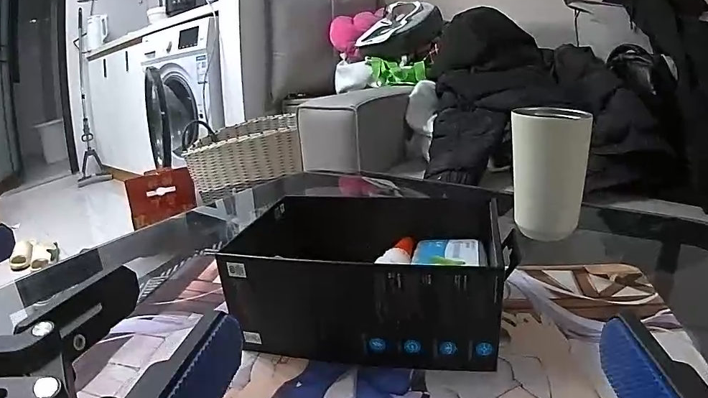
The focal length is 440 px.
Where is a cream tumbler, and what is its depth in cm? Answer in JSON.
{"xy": [550, 139], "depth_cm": 40.4}
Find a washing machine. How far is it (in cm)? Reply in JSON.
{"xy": [183, 57], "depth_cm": 150.3}
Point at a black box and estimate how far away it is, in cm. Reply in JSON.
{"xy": [306, 291], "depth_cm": 24.9}
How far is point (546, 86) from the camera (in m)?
1.056
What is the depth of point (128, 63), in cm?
196.2
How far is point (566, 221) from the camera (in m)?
0.438
